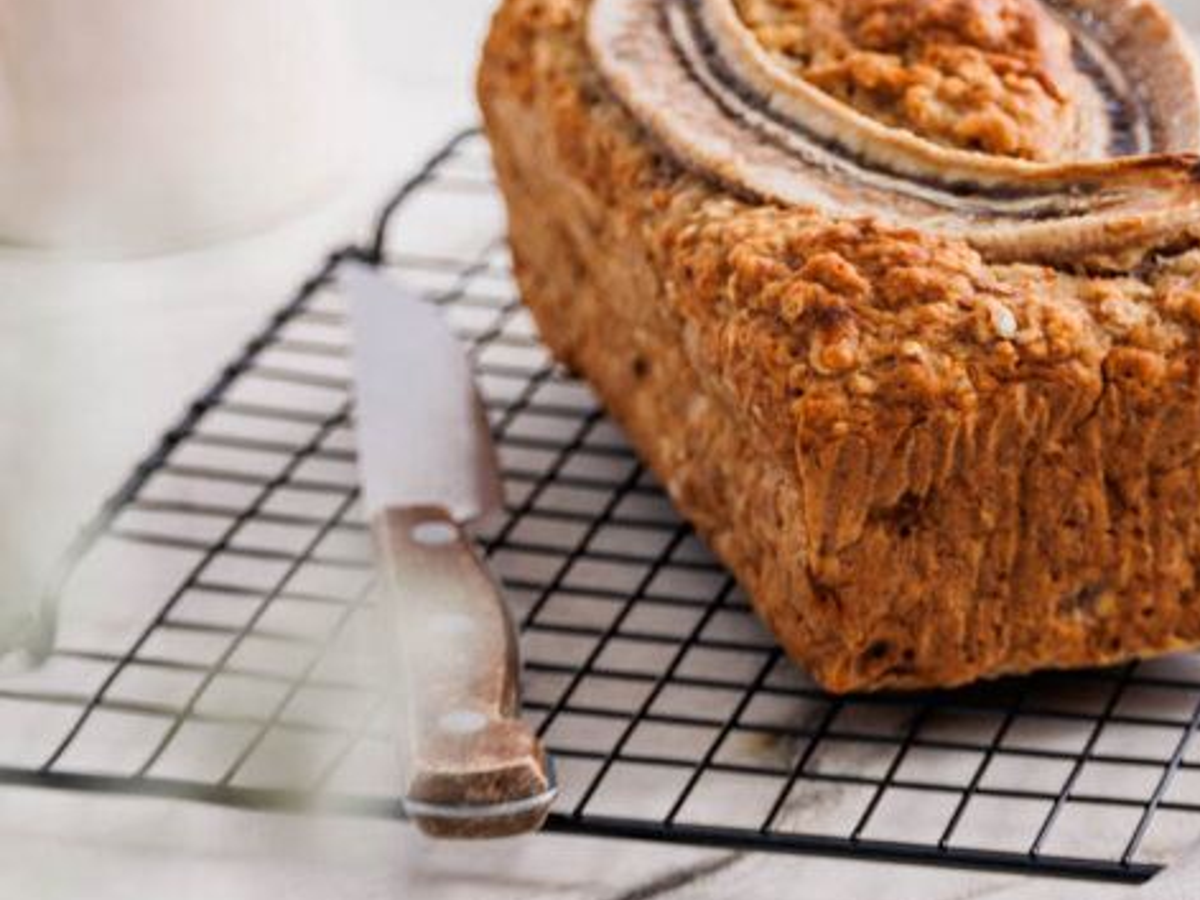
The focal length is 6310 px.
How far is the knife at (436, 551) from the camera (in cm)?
130.8
